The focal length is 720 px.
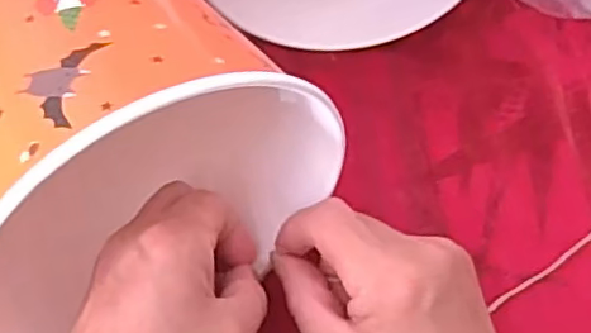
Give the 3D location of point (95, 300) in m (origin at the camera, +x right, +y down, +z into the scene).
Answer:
(-0.080, 0.054, 0.290)

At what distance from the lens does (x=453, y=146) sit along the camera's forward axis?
423mm

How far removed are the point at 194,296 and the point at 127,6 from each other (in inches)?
4.53

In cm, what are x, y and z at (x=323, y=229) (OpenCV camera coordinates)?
(1.2, 2.7, 31.0)

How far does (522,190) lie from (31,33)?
10.93 inches

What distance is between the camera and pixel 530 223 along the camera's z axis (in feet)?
1.319

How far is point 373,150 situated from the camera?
42.0cm

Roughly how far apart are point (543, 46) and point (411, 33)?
0.299 feet

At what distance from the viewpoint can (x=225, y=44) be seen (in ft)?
0.888

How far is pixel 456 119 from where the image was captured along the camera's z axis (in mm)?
433

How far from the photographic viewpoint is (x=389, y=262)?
0.974ft

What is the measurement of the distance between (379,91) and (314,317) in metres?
0.170

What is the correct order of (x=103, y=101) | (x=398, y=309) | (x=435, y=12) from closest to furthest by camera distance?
(x=103, y=101), (x=398, y=309), (x=435, y=12)

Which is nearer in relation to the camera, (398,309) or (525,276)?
(398,309)

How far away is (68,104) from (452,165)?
9.67 inches

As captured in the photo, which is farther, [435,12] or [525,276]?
[435,12]

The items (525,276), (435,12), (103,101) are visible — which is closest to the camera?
(103,101)

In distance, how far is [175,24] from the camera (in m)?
0.268

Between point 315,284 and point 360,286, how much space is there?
0.034m

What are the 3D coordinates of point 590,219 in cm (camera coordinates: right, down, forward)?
(16.2, 2.9, 40.5)

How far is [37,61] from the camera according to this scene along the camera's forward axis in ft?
0.821

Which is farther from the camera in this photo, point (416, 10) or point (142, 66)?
point (416, 10)

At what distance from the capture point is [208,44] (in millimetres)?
263
